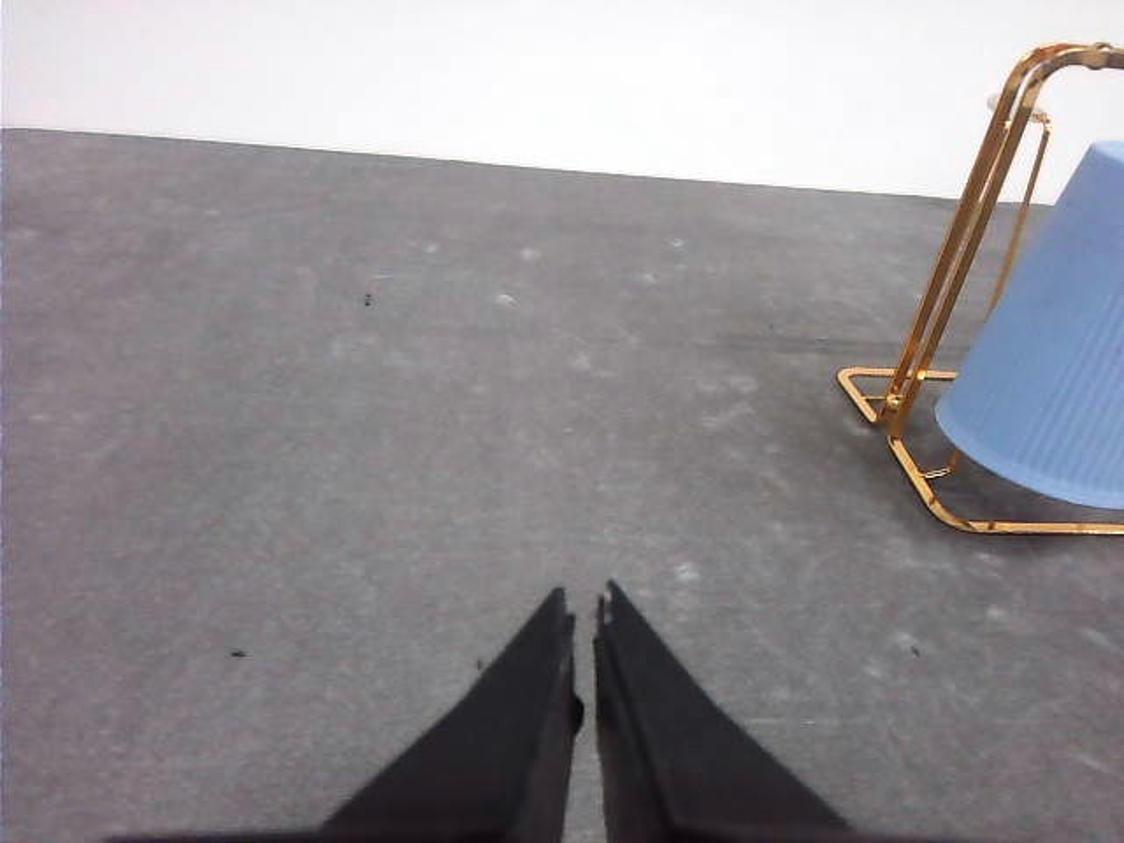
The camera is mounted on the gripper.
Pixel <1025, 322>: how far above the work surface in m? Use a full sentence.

Pixel <1025, 322> is 0.094 m above the work surface.

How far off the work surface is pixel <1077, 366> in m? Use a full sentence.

Measured up from the work surface, pixel <1077, 366> is at 0.089 m.

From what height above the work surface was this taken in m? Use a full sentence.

The camera is 0.206 m above the work surface.

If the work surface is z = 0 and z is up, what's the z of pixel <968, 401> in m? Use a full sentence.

Measured up from the work surface, pixel <968, 401> is at 0.057 m.

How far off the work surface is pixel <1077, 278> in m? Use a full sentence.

Measured up from the work surface, pixel <1077, 278> is at 0.115 m.

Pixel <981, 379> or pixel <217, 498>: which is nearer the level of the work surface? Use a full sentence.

Of pixel <981, 379> and pixel <217, 498>, pixel <217, 498> is lower.

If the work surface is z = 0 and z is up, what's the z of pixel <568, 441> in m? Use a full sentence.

Pixel <568, 441> is 0.000 m above the work surface.

